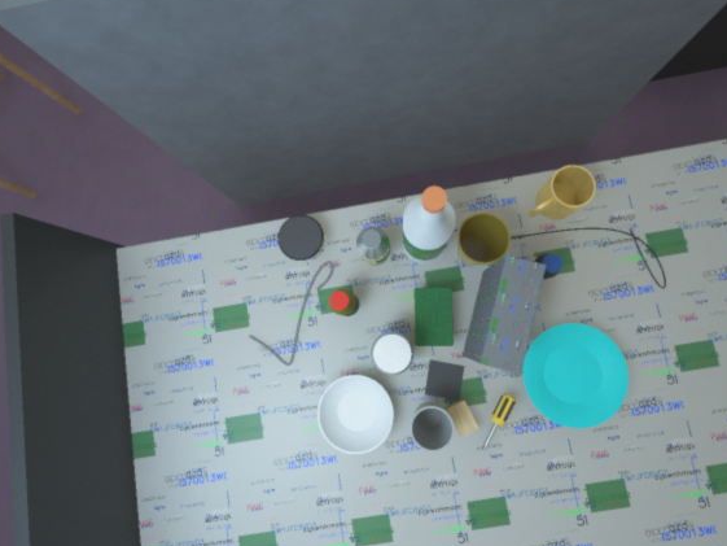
Between point (469, 87) and the tile at (445, 380), which is further from where the shot was taken? Tell me briefly.
Point (469, 87) is more distant.
Compared with point (585, 1), is point (416, 210) farther from the camera? Reply YES or NO.
NO.
Determine whether the sponge at (433, 317) is located at a distance greater than 0.4 m from the camera. Reply YES or NO.
YES.
Depth to the screwdriver at (500, 415), please. Give it in metres. Tell me briefly.
Depth: 0.793 m.
